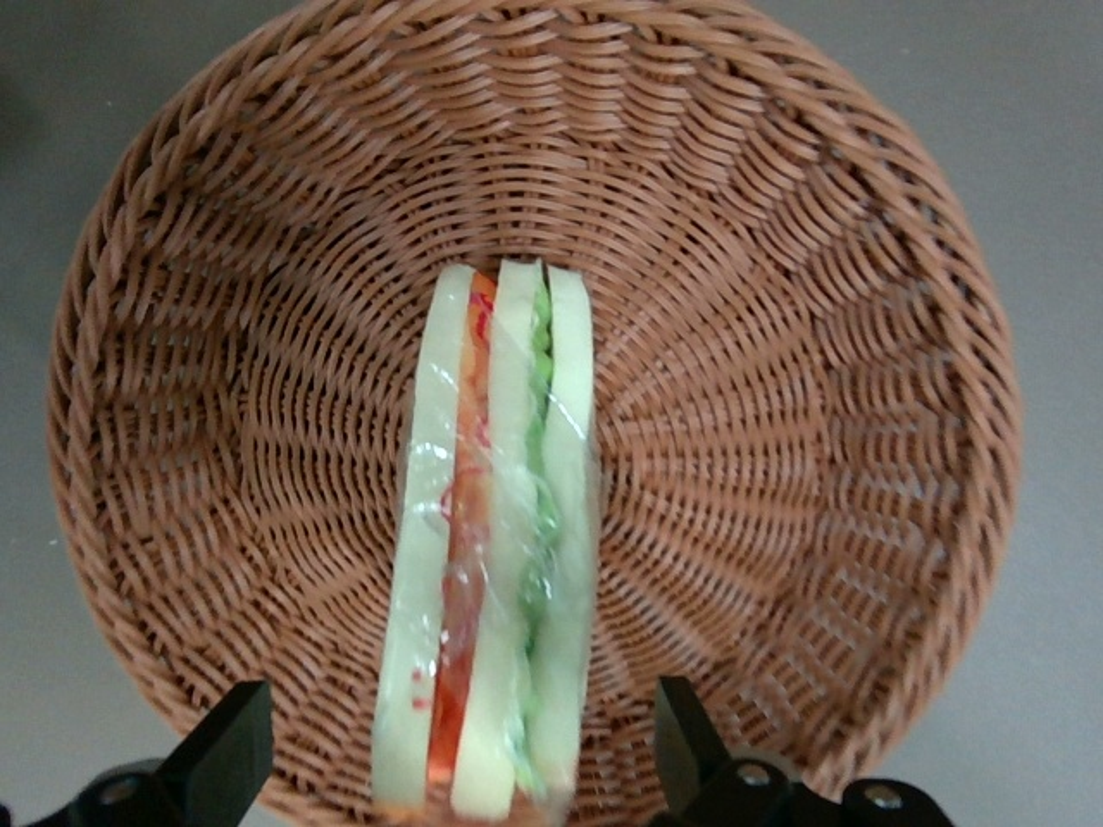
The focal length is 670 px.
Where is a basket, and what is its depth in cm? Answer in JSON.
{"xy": [826, 431], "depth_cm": 23.4}
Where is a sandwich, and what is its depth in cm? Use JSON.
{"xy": [492, 550], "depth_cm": 16.0}
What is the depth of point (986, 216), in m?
0.233
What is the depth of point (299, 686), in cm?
24.8
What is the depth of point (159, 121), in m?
0.181
